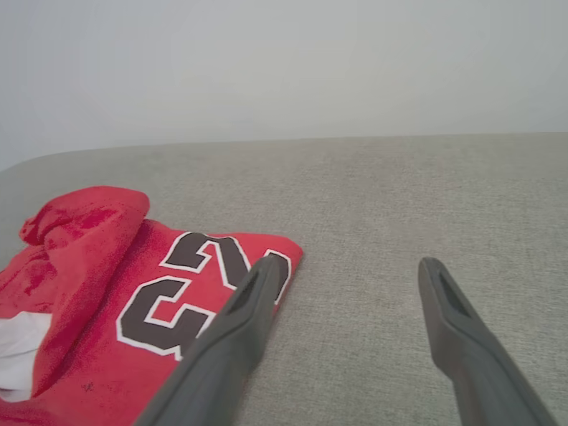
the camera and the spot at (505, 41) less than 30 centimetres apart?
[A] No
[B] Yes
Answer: [A] No
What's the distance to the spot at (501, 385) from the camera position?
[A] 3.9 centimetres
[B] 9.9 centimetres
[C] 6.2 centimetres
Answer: [C] 6.2 centimetres
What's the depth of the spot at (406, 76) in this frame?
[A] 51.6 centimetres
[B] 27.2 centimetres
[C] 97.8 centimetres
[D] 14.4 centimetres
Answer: [A] 51.6 centimetres
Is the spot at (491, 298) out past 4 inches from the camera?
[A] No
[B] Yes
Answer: [B] Yes
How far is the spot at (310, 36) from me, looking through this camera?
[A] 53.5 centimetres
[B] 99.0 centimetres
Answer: [A] 53.5 centimetres
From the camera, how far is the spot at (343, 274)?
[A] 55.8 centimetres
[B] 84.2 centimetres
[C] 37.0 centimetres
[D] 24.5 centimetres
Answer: [D] 24.5 centimetres
